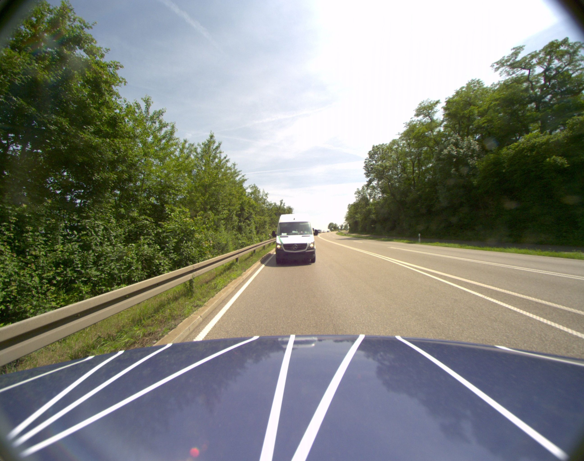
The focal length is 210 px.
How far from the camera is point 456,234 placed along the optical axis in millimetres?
26043

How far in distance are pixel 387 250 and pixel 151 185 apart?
49.5ft

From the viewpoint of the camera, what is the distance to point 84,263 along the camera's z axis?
4662 mm

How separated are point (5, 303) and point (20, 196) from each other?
87.3 inches

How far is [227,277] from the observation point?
735cm

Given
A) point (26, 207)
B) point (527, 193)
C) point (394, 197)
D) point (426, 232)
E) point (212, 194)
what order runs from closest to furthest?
1. point (26, 207)
2. point (212, 194)
3. point (527, 193)
4. point (426, 232)
5. point (394, 197)

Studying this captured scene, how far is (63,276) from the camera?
14.3 feet

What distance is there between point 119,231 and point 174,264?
2146 mm

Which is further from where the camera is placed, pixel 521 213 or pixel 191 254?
pixel 521 213

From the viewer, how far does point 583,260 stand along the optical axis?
8.60 m

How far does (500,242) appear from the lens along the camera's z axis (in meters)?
19.2

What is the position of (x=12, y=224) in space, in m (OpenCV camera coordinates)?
(-5.17, -0.16, 3.78)

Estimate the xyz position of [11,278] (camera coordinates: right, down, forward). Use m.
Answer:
(-4.76, 0.77, 3.47)

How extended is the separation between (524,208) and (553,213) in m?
2.46

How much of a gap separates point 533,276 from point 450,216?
81.8 feet

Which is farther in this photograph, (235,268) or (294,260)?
(294,260)

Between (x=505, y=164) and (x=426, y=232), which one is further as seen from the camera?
(x=426, y=232)

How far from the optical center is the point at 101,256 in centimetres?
508

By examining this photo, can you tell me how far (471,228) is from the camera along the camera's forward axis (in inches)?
970

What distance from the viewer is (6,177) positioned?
3883mm

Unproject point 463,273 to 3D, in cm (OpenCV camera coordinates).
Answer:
(603, 145, 727)

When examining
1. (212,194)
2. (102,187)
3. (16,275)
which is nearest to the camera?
(16,275)

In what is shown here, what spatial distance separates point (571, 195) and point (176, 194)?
2647 centimetres
